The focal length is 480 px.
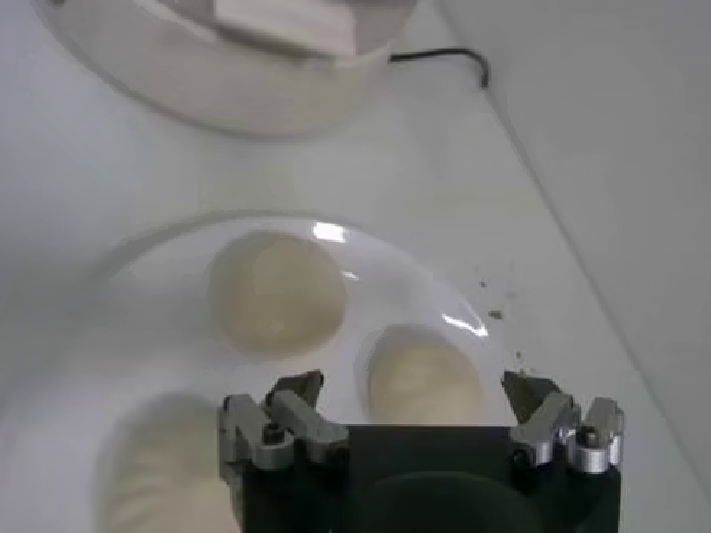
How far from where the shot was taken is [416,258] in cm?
40.1

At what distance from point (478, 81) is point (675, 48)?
230 millimetres

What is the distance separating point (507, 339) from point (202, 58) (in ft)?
1.017

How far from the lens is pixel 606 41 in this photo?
445mm

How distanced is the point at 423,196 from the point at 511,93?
21.4 centimetres

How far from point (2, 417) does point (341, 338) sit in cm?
18.2

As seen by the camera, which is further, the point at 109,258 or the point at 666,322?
the point at 666,322

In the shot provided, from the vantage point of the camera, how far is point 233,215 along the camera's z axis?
350 millimetres

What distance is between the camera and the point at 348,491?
0.442 feet

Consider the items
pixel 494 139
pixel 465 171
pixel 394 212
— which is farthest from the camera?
pixel 494 139

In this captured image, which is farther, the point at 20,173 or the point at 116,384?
the point at 20,173

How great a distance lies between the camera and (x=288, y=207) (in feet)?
1.225

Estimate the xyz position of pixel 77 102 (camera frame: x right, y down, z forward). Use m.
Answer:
(-0.191, -0.113, 0.346)

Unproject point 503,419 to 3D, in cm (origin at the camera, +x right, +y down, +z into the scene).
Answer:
(10.9, 11.3, 34.5)

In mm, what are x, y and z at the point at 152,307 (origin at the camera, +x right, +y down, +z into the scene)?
(-114, 23, 280)

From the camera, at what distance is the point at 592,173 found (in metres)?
0.472

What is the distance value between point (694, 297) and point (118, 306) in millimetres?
446

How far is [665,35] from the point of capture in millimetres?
400

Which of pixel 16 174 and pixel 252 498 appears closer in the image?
pixel 252 498

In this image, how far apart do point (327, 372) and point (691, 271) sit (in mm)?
330

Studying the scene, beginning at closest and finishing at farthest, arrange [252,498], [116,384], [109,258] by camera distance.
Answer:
[252,498], [116,384], [109,258]

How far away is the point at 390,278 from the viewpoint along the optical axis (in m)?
0.355

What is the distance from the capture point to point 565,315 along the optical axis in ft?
1.452
